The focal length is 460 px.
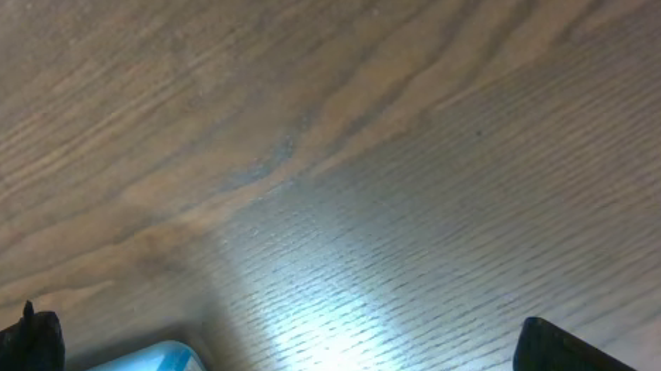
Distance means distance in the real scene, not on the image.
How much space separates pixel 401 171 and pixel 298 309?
10.3 cm

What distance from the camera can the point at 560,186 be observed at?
0.837 feet

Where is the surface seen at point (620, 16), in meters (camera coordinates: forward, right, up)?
(0.237, 0.142, 0.083)

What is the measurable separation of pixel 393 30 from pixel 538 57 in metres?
0.075

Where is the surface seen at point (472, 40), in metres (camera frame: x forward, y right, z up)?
(0.242, 0.072, 0.075)

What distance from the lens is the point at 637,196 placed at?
0.255 m

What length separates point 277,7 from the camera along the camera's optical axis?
24.1 cm

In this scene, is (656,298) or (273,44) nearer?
(273,44)

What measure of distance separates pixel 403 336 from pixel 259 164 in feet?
0.436

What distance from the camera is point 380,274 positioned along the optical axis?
269mm

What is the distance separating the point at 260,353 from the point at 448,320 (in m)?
0.115

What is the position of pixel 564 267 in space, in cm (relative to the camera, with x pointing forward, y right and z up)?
(26.4, 12.8, -4.5)

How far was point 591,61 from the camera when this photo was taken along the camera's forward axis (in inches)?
9.52

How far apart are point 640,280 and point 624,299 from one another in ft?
0.044

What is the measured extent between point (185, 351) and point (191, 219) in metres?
0.083

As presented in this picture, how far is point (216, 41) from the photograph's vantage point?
246 millimetres

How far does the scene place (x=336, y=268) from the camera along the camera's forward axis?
10.63 inches

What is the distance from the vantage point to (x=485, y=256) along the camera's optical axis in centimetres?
26.5

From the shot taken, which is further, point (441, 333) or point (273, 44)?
point (441, 333)

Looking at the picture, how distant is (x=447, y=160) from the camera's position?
0.836 ft
